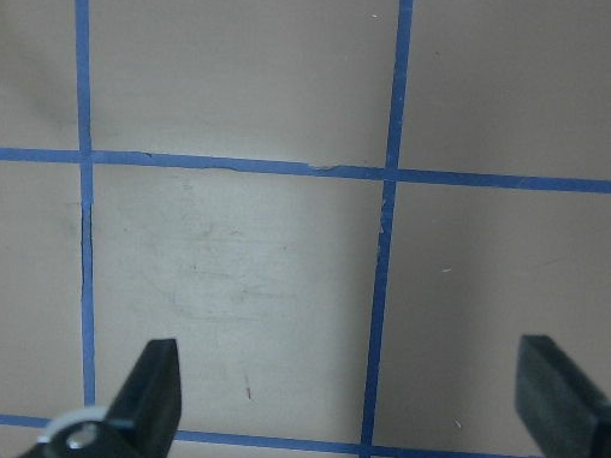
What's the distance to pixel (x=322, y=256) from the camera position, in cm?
44.2 centimetres.
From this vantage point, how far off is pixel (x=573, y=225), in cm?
43.1 centimetres.
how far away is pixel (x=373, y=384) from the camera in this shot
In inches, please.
18.1 inches.
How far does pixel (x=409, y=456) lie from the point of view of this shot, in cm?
47.0 centimetres.
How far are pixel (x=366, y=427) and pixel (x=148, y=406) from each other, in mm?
387 millimetres.
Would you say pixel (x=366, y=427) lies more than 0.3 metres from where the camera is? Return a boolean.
True
